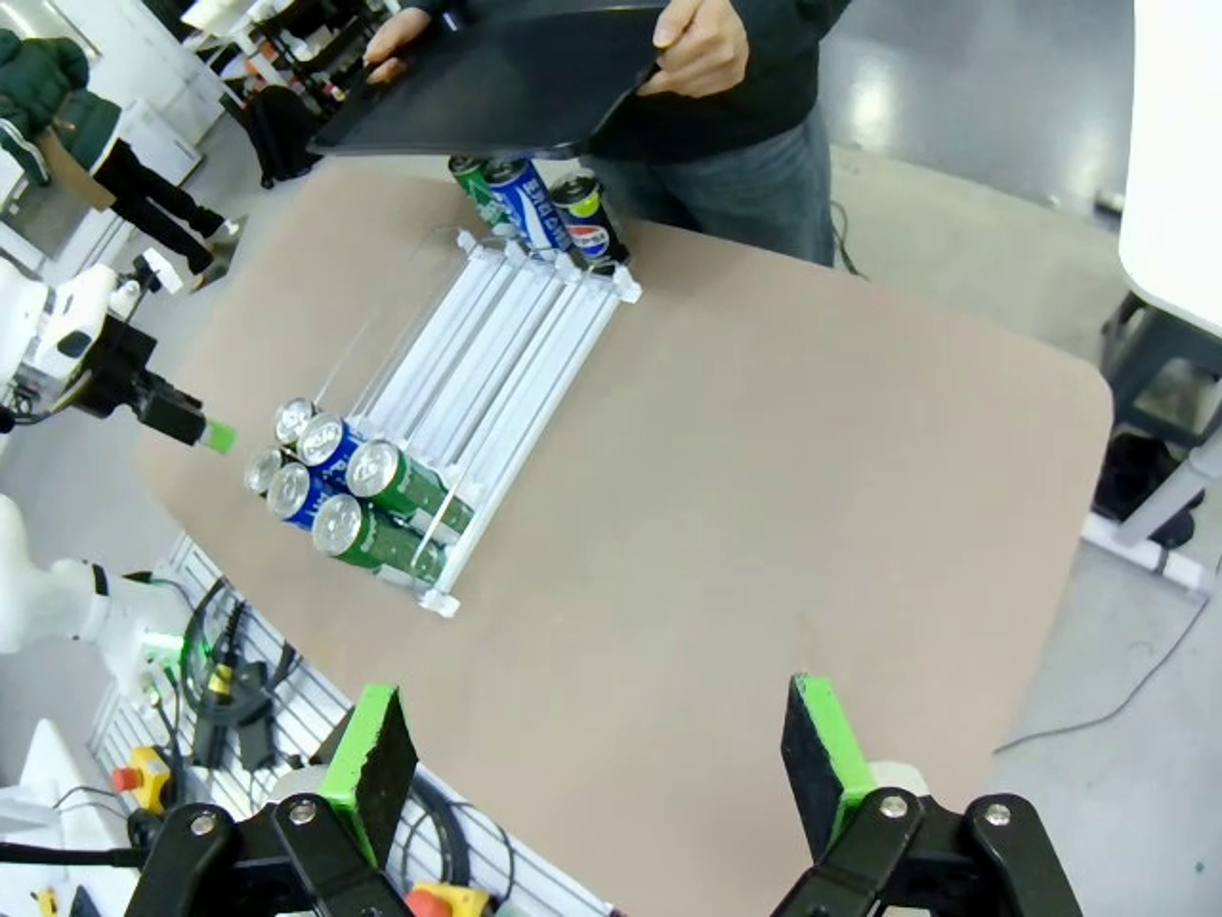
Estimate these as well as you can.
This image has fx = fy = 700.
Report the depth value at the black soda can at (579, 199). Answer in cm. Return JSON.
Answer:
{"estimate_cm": 62.5}
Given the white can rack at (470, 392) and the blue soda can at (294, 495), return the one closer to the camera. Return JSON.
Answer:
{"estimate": "blue soda can"}
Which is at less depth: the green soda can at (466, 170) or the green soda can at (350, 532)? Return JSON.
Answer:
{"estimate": "green soda can at (350, 532)"}
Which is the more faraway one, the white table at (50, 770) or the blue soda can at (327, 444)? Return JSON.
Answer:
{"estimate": "white table"}
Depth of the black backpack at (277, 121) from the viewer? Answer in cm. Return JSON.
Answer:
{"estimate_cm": 251.5}
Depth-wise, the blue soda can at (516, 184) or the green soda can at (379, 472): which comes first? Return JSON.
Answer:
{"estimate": "green soda can"}
